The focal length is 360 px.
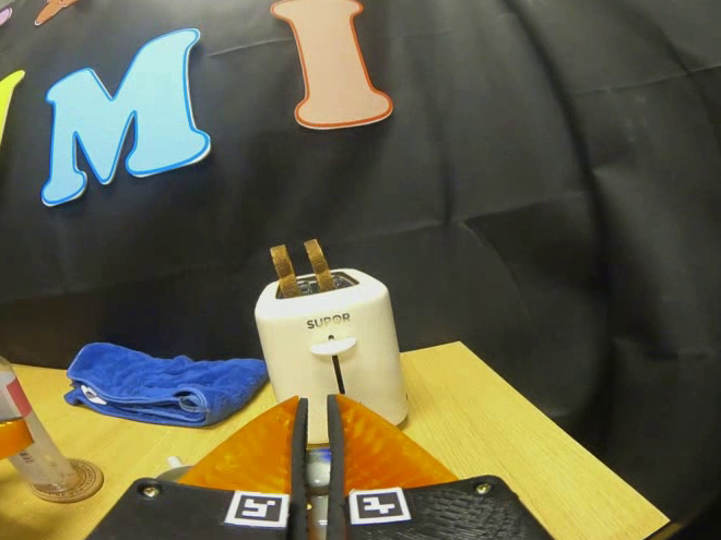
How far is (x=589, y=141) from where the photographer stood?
0.377 metres

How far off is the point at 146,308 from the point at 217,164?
294 mm

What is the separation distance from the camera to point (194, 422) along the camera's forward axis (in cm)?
33.6

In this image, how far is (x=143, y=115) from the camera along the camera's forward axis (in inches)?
17.06

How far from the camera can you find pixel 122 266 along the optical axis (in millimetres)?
470

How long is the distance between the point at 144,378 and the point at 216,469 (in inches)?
18.29

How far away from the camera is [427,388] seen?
0.407m

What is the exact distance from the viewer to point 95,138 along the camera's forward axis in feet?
1.386

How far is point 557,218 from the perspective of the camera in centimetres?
44.6

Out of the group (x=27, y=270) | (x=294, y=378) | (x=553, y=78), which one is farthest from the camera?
(x=27, y=270)

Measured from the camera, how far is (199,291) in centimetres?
50.2

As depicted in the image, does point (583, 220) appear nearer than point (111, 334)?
Yes

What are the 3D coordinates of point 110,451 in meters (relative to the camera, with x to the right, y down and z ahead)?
(-0.268, 0.245, 0.266)

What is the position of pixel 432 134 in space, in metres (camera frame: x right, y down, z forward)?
(0.127, -0.254, 0.535)

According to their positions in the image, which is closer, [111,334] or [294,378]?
[294,378]

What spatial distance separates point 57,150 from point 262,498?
693 millimetres

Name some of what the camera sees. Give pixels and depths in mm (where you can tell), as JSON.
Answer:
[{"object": "teapot lid", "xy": [318, 476], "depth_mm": 85}, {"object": "toaster", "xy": [333, 347], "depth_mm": 275}, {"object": "bottle", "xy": [0, 407]}]

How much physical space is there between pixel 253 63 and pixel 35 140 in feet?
1.531
